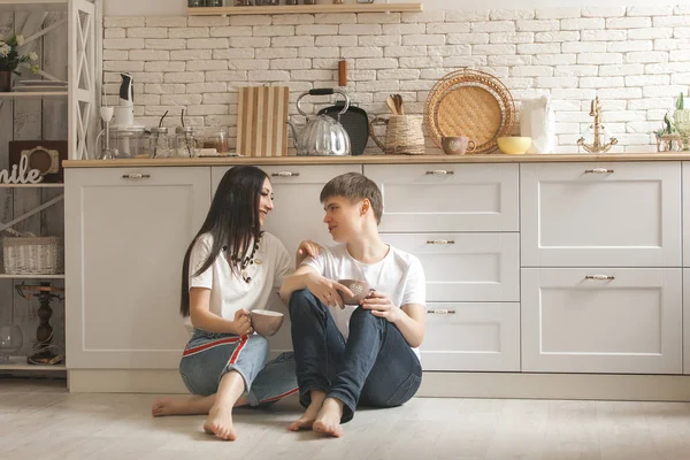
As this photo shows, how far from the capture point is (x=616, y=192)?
3881mm

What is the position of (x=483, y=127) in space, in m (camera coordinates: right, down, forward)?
(0.63, -0.46, 4.50)

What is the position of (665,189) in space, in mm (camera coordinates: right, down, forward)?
(1237, -158, 3850)

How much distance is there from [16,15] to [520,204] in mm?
2538

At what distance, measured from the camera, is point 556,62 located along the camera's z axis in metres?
4.48

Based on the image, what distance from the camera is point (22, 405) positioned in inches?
152

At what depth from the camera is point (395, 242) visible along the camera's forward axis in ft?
13.0

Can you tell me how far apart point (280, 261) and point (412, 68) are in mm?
1240

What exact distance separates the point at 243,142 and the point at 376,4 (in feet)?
2.86

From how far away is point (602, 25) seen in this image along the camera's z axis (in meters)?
4.46

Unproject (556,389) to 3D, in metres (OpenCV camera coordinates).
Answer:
(0.83, 0.63, 3.92)

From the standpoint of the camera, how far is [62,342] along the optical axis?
4.69 m

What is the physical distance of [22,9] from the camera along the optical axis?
15.2 ft

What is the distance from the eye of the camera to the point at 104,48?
4.72 meters

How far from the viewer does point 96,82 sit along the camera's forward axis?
467 centimetres

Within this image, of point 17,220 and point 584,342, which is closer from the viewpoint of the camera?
point 584,342

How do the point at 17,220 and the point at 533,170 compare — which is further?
the point at 17,220

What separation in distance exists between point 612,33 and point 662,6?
249mm

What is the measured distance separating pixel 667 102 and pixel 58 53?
2.81 metres

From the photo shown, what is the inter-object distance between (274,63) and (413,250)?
1250 millimetres
